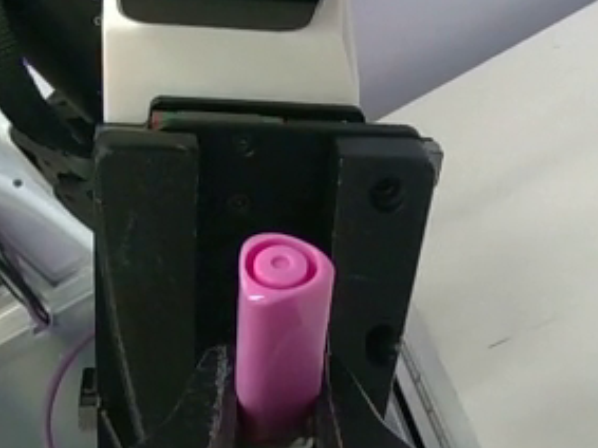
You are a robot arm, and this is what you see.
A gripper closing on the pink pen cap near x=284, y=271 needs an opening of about 1.2 cm.
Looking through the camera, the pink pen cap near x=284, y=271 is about 10.3 cm away.
